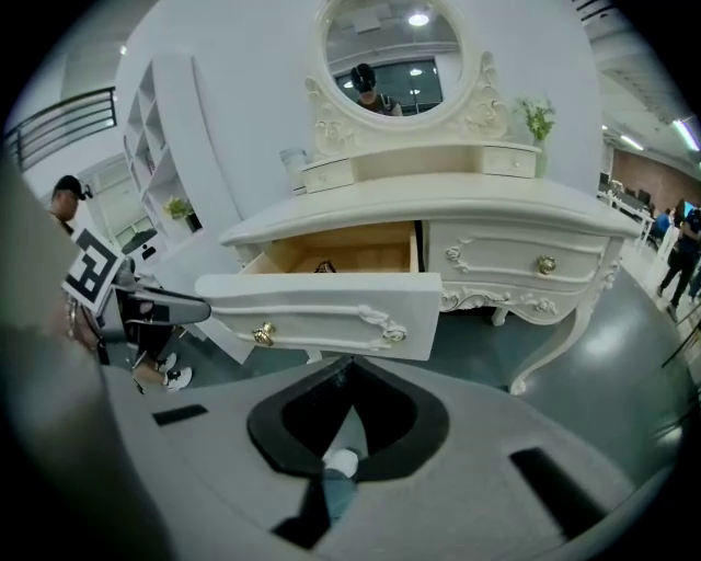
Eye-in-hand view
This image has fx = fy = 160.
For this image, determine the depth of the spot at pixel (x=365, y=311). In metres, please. 0.154 m
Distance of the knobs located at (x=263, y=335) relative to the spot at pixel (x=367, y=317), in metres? 0.153 m
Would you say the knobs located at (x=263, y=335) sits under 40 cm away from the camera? Yes
